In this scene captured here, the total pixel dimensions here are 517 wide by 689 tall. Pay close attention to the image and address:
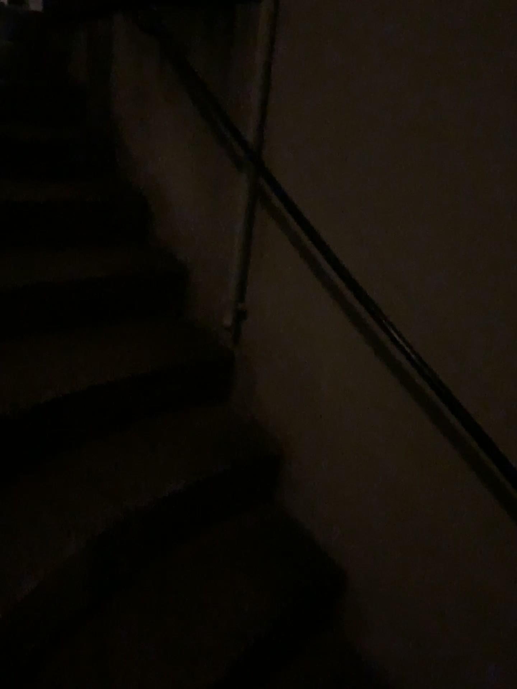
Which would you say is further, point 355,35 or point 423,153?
point 355,35

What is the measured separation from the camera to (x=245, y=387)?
5.96ft

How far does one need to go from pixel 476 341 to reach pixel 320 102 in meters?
0.69

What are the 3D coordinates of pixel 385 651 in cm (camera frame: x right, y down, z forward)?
(31, 76, 140)

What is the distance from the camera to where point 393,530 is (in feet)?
4.44

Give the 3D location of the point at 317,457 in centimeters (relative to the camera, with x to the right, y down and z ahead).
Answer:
(16, 32, 155)

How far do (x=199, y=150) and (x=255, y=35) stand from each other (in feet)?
1.37

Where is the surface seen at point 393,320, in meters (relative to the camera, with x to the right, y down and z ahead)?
(0.30, -0.04, 1.28)

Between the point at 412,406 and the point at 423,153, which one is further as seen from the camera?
the point at 412,406

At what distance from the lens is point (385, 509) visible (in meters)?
1.37

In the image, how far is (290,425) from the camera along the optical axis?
1.64 m

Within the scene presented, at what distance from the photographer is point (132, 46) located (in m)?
2.15

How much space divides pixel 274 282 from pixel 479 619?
950 mm

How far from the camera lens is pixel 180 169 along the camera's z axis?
77.5 inches

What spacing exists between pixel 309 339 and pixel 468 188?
59 centimetres

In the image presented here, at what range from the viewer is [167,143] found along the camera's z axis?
6.59ft

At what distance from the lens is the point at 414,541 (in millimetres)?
1301

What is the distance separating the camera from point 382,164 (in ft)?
4.12

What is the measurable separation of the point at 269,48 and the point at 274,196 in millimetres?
374

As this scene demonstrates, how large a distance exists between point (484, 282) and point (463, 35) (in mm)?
457
